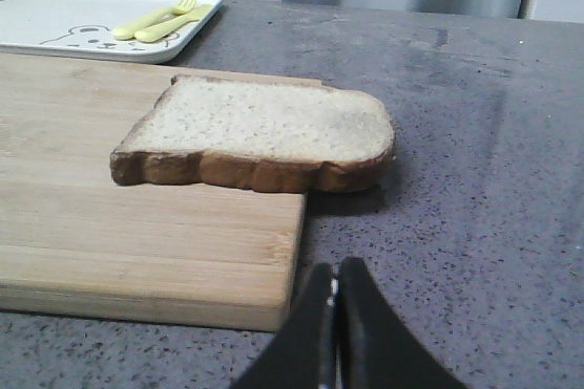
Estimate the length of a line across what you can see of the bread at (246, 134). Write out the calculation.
Real size ~ 13.6 cm
Edges: (133, 129), (394, 142)
Size in the image = sqrt((394 - 133)**2 + (142 - 129)**2) = 261 px
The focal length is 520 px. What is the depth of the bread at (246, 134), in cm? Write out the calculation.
Distance from the camera = focal length * real size / size in the image = 520 * 13.6 / 261 = 27.1 cm
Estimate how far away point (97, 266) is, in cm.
19.9
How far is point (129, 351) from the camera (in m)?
0.185
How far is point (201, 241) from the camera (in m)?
0.218
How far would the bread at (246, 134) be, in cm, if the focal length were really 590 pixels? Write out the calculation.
Distance from the camera = focal length * real size / size in the image = 590 * 13.6 / 261 = 30.7 cm
